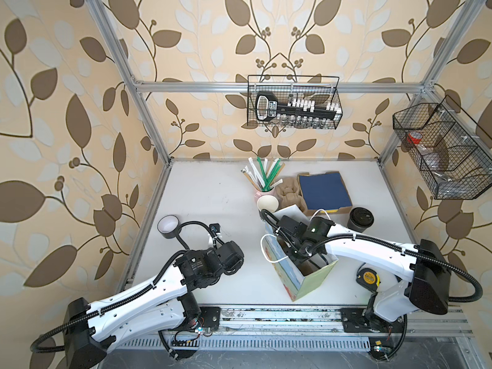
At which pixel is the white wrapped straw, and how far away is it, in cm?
(258, 176), 98.5 cm
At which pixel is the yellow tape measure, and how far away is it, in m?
(367, 277), 0.811 m
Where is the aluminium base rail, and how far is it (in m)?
(297, 335), 0.727 m
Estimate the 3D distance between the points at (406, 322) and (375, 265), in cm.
40.2
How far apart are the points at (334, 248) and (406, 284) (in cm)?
17.9
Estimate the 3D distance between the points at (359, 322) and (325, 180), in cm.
57.8
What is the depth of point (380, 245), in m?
0.474
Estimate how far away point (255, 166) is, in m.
0.956
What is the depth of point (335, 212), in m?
0.996
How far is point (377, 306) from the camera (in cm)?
62.5
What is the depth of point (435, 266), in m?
0.472
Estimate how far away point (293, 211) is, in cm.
73.7
